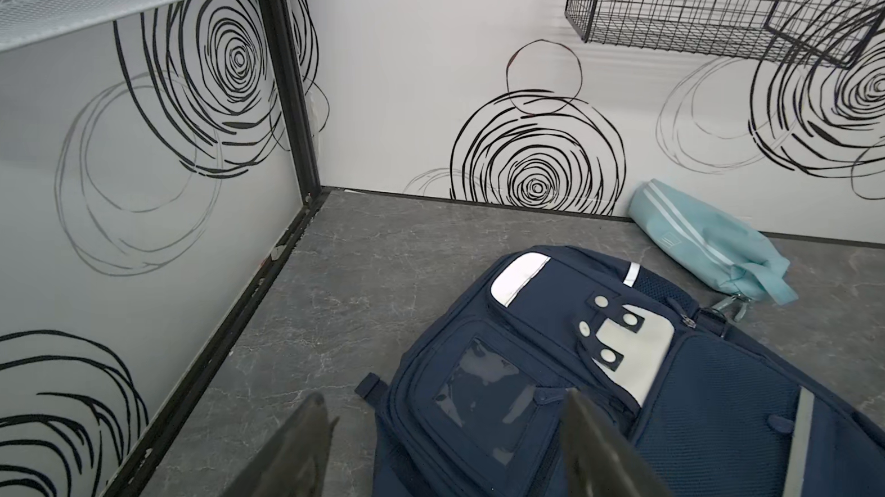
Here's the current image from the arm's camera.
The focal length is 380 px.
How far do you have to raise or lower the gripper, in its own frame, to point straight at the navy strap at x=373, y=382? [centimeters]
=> In the end effector's frame, the vertical correction needed to align with the navy strap at x=373, y=382 is 27.6 centimeters down.
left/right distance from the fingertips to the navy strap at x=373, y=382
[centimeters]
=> Roughly 7.8 centimeters to the left for the navy strap at x=373, y=382.
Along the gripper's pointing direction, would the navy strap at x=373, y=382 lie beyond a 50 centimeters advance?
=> no
